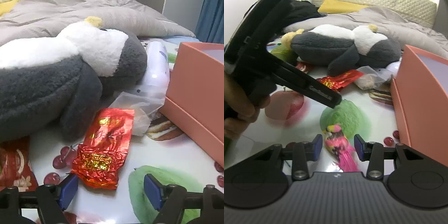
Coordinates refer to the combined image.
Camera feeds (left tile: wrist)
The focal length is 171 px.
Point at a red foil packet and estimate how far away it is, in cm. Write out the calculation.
Pixel: (105, 149)
Endpoints: (84, 140), (127, 153)
Apparent size = sqrt((127 - 84)**2 + (153 - 140)**2) = 45 px
Physical size ~ 5.1 cm
Depth = focal length * physical size / apparent size = 171 * 5.1 / 45 = 19.4 cm
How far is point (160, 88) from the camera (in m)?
0.242
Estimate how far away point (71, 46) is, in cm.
19.3
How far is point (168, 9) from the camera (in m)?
1.391
